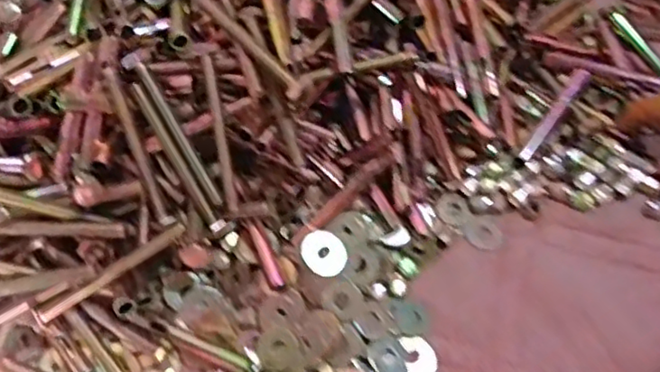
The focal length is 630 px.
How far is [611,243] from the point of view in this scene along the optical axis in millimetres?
435

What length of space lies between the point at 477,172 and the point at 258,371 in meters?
0.20

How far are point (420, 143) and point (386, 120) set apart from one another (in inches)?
1.10

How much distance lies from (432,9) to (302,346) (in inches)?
9.87

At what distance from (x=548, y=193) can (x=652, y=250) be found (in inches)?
2.86

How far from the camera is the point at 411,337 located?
40.8 centimetres

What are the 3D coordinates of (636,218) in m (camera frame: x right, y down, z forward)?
(0.204, 0.020, 0.438)

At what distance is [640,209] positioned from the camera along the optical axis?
0.44m

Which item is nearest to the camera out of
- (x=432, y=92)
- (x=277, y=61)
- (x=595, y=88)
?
(x=277, y=61)

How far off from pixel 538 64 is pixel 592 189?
0.332 feet

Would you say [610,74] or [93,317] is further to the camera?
[610,74]

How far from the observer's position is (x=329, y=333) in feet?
1.29

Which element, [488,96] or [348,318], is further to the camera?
[488,96]

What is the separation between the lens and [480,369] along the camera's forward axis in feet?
1.32

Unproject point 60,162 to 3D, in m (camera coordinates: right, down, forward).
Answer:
(-0.170, -0.015, 0.390)

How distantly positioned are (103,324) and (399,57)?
25.5cm

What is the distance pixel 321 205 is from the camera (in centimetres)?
41.9

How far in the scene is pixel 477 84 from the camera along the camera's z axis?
448 millimetres

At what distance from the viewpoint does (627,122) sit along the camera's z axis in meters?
0.46

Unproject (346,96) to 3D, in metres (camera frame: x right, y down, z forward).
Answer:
(0.011, -0.062, 0.433)

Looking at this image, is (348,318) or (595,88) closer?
(348,318)

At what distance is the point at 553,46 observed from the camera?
18.46 inches

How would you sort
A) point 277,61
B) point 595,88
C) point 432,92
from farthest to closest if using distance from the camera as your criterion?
1. point 595,88
2. point 432,92
3. point 277,61
